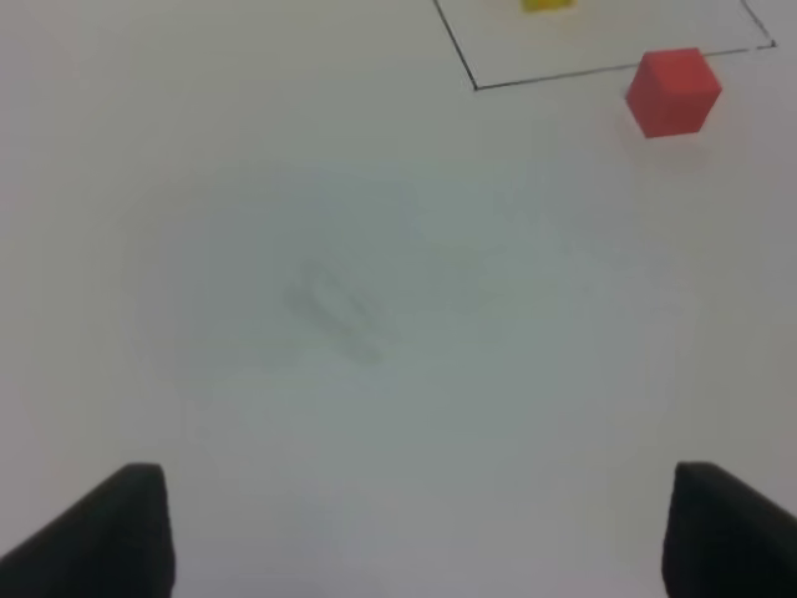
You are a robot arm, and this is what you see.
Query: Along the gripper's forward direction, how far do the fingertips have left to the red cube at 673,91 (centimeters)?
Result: 34.7 cm
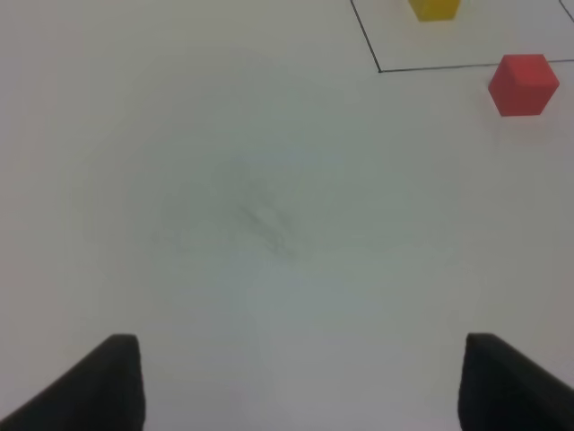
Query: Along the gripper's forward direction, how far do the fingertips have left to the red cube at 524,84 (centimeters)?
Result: 33.8 cm
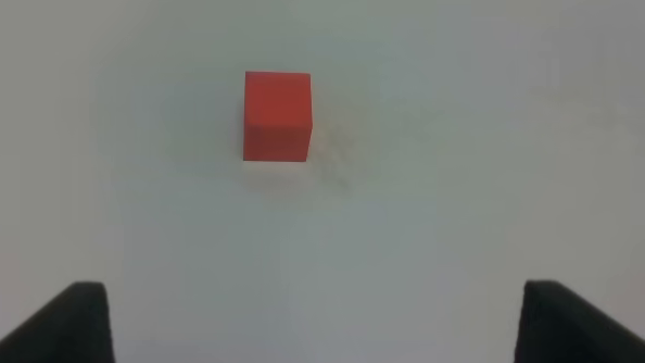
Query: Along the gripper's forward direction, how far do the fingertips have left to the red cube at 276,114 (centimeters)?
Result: 21.6 cm
